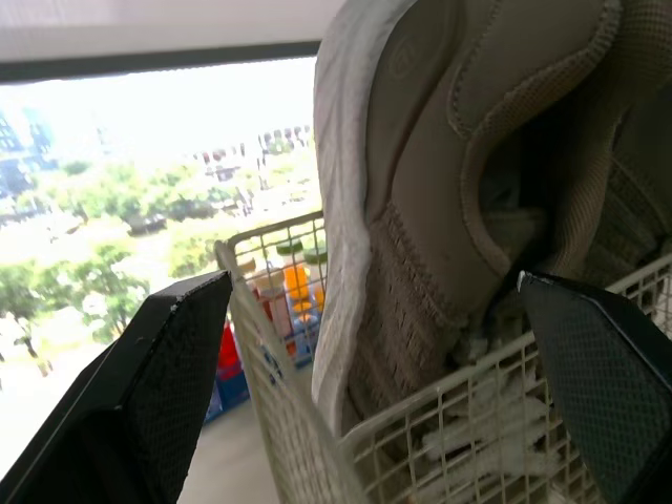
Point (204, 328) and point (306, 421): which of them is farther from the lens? Point (306, 421)
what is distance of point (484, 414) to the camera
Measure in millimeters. 157 mm
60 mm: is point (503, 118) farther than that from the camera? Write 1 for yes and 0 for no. 1
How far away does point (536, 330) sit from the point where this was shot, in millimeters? 97 mm
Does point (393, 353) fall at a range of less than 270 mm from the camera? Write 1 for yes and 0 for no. 1
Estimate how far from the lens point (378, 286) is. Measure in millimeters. 147 mm
